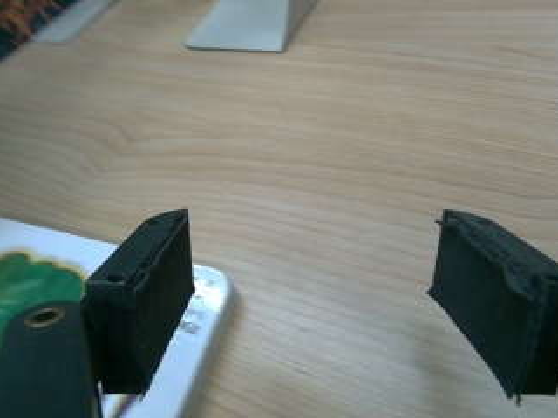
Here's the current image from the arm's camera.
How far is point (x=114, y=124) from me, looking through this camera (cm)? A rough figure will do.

It's 24 centimeters away.

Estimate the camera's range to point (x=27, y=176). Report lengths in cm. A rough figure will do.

It's 23 centimeters away.

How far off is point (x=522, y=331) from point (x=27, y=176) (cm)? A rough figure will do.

Looks like 26 centimeters.

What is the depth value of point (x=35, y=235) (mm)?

Around 184 millimeters.

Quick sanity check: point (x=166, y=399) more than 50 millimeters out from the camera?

yes

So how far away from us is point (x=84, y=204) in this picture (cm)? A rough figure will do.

It's about 21 centimeters away.

